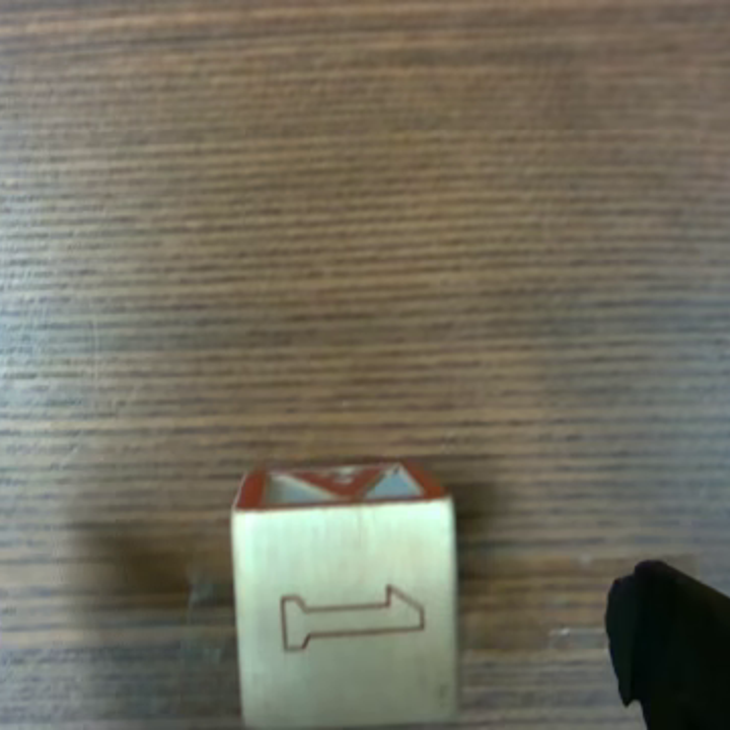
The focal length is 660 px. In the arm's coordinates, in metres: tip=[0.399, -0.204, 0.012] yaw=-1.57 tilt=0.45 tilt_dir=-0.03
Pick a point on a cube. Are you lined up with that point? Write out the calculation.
Cube: at (343, 528)
Where the gripper would land: (306, 599)
Gap right in the picture ~ 0.005 m
Gap up in the picture ~ 0.012 m
Picture right, in the arm's axes = (cos(yaw), sin(yaw)) = (cos(-1.57), sin(-1.57)) = (0.001, -1.000)
Picture up, in the arm's axes = (-sin(yaw), cos(yaw)) = (1.000, 0.001)
Move = gap right * picture right + gap up * picture up = 0.005 * (0.001, -1.000) + 0.012 * (1.000, 0.001) = (0.012, -0.005) m
New position = tip + move = (0.399, -0.204) + (0.012, -0.005) = (0.411, -0.209) m
Distance to move = sqrt(0.012**2 + (-0.005)**2) = 0.013 m
Lined up (within 0.02 m)? 0.013 < 0.02, so yes
